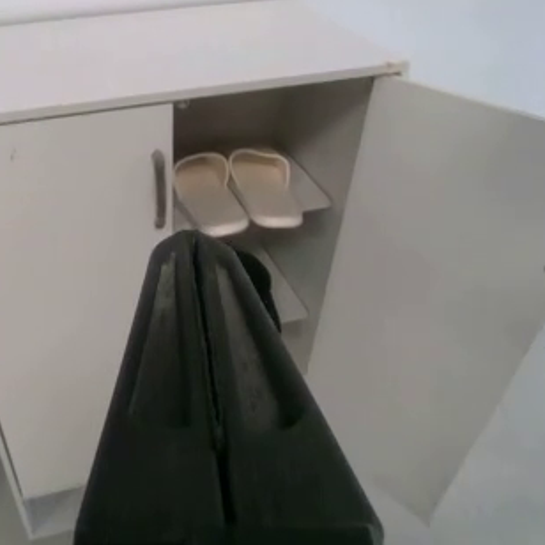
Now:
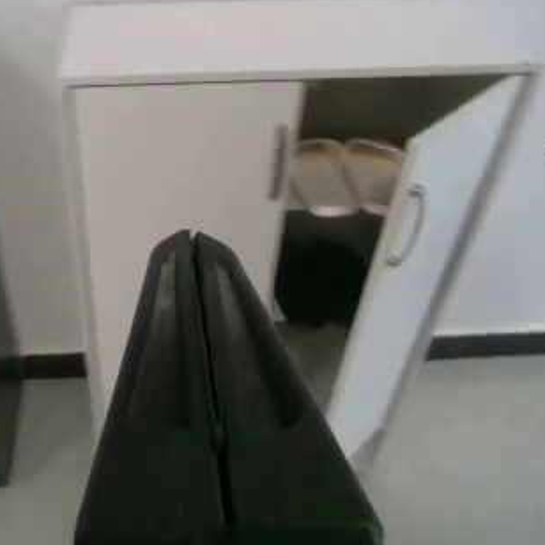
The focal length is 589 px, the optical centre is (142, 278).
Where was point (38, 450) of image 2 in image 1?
out of view
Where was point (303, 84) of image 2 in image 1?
[171, 105]
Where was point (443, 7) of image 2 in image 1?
[305, 9]
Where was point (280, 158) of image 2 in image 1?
[160, 185]
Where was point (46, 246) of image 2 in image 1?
out of view
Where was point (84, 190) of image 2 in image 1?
out of view
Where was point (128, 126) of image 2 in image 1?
out of view
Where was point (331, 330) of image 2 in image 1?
hidden
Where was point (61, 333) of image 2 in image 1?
out of view
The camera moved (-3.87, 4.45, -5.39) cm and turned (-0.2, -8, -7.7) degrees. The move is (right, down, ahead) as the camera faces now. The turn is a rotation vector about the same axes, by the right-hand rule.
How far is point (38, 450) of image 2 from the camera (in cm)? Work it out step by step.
Match in image 1: out of view, so can't triangulate
Estimated depth: about 112.9 cm
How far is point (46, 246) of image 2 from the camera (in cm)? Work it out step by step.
Match in image 1: out of view, so can't triangulate
Estimated depth: about 105.6 cm
